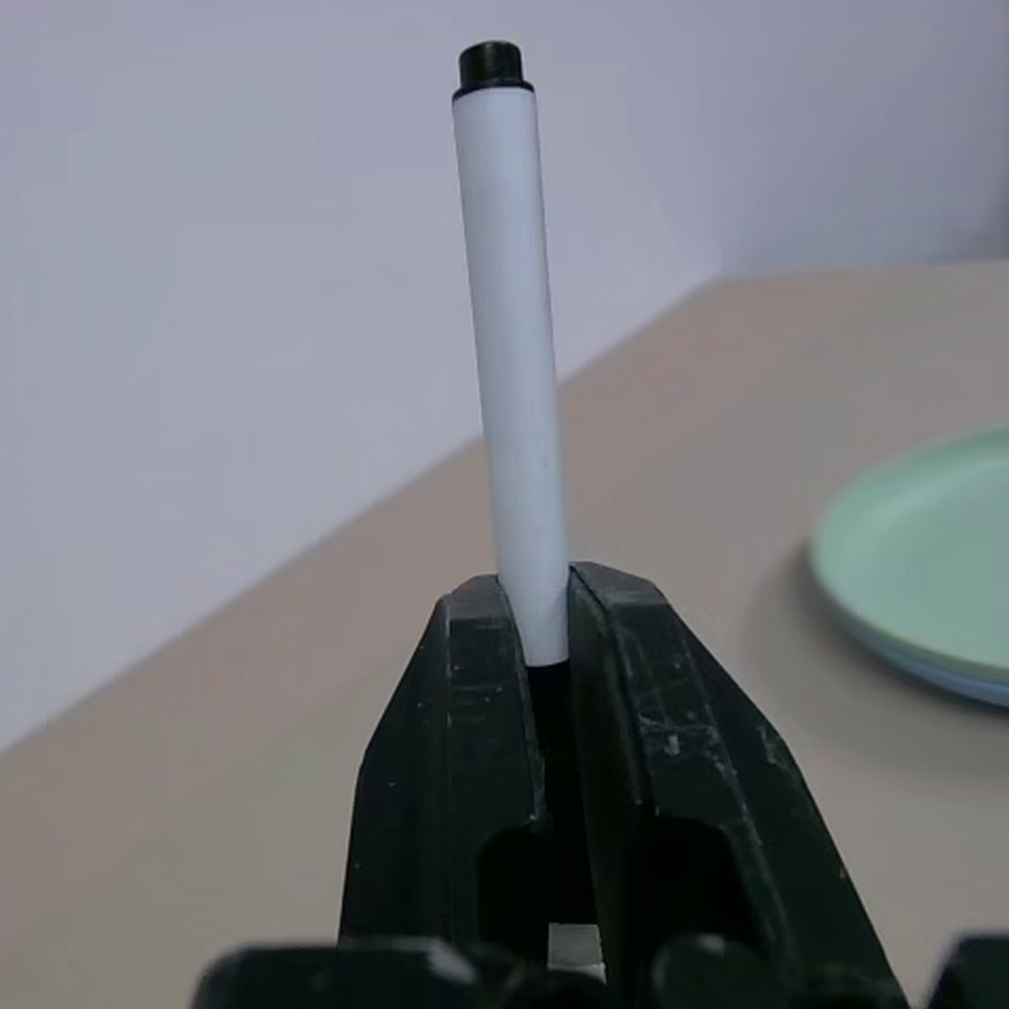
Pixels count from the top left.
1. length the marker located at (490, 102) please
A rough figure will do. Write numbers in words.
Sixty-five millimetres.
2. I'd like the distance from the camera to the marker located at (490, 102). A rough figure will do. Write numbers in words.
Eighty-three millimetres.
